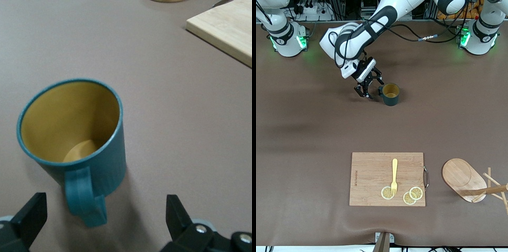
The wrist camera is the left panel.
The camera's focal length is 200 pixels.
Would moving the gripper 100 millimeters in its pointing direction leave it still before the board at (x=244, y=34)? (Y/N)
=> Y
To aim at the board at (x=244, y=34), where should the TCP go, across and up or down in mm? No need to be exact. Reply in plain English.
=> Roughly 215 millimeters right and 201 millimeters up.
